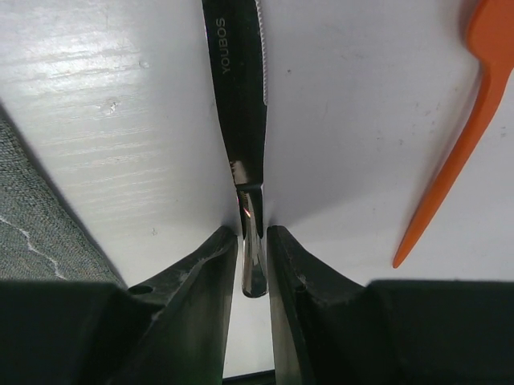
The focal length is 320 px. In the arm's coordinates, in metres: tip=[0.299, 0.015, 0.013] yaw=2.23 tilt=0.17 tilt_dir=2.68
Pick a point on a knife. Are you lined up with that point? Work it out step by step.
Knife: pixel (233, 20)
Spot straight below the gripper: (249, 229)
Error right in the picture ≈ -0.005 m
Error up in the picture ≈ 0.093 m
Picture right, in the arm's axes = (cos(yaw), sin(yaw)) = (cos(2.23), sin(2.23)) = (-0.612, 0.790)
Picture up, in the arm's axes = (-sin(yaw), cos(yaw)) = (-0.790, -0.612)
Move = error right × picture right + error up × picture up = -0.005 × (-0.612, 0.790) + 0.093 × (-0.790, -0.612) = (-0.070, -0.061) m
New position = tip + move = (0.299, 0.015) + (-0.070, -0.061) = (0.229, -0.046) m
Length of the move = √((-0.070)² + (-0.061)²) = 0.093 m
Lined up (within 0.02 m)? 0.093 ≥ 0.02, so no
